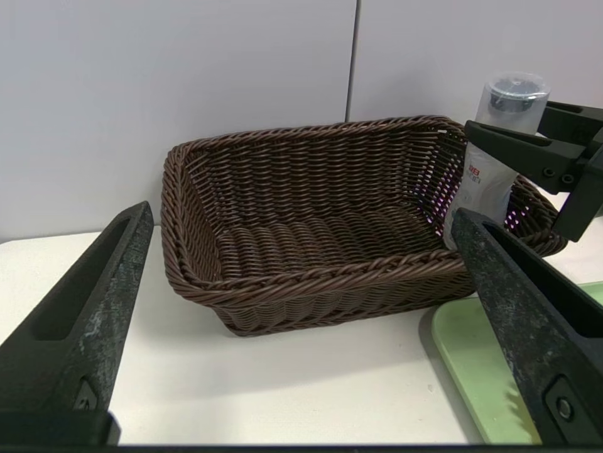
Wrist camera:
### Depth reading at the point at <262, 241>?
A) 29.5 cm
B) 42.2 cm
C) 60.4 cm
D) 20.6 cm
B) 42.2 cm

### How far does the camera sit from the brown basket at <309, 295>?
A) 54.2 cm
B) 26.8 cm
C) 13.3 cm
B) 26.8 cm

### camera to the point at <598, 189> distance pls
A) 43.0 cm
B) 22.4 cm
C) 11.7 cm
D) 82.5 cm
B) 22.4 cm

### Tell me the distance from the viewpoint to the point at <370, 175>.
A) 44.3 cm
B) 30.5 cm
A) 44.3 cm

